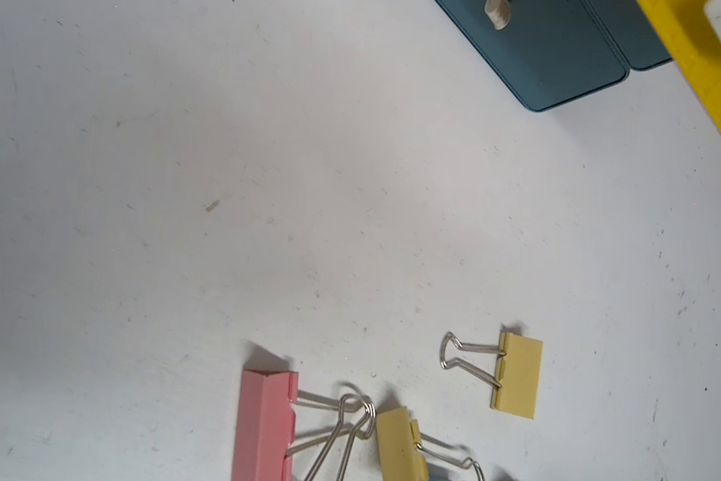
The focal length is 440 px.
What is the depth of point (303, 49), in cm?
24.7
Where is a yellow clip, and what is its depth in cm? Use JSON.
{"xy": [519, 352], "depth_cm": 30.8}
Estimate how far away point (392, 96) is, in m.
0.278
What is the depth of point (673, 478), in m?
0.433
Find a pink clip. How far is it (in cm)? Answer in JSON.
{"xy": [269, 390], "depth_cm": 20.5}
